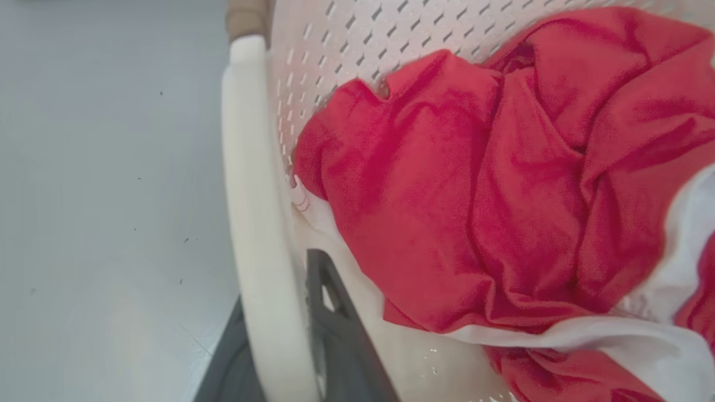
What's the distance between the surface at (x=357, y=233) and the surface at (x=449, y=322)?
around 68 mm

I'd like to know the distance between the surface at (x=591, y=166) and the surface at (x=36, y=62).
around 316 mm

Depth to the surface at (x=357, y=233), please.
around 216 mm

what's the real distance the surface at (x=359, y=262) to the surface at (x=70, y=89)
around 205 mm

Give the depth of the surface at (x=70, y=89) relative to the camera.
around 220 mm

What's the range from the camera to the surface at (x=399, y=80)?
around 222 mm

What depth does the camera see the surface at (x=359, y=262) at?
around 217 mm

